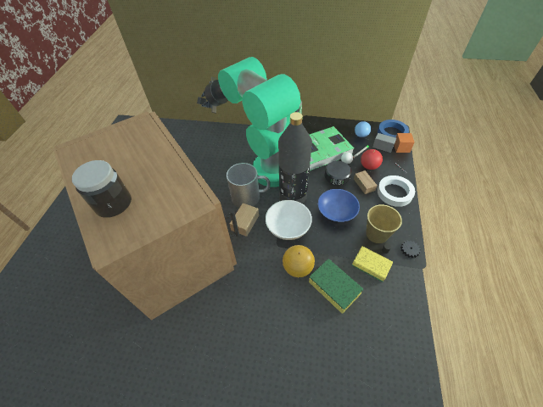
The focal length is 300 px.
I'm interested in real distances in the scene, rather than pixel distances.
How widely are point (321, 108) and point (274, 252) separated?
2.656 ft

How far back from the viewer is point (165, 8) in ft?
3.787

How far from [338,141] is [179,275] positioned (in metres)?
0.710

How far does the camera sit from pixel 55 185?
6.745ft

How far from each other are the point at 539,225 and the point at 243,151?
70.13 inches

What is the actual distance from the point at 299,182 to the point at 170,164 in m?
0.356

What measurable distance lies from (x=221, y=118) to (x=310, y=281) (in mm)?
1032

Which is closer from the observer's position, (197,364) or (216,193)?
(197,364)

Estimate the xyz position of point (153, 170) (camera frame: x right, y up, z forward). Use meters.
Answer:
(-0.262, 0.075, 0.679)

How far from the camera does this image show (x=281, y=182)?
2.921 ft

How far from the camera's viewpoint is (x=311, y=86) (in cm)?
131.0

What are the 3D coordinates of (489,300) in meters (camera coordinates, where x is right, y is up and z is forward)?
(1.068, -0.477, 1.494)

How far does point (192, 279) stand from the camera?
0.737m

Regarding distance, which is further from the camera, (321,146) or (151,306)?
(321,146)

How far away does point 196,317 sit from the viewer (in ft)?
2.481

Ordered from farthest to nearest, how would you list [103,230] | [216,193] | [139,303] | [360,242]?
[216,193] > [360,242] > [139,303] > [103,230]

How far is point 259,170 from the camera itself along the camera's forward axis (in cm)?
100.7

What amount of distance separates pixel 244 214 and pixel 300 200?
177 mm

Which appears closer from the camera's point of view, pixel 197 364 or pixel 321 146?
pixel 197 364

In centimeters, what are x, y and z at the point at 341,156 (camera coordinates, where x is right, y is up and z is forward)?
(24.5, 16.5, 106.7)

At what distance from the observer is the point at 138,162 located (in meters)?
0.695

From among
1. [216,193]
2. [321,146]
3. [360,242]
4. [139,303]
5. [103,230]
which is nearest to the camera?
[103,230]

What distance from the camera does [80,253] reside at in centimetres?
87.7
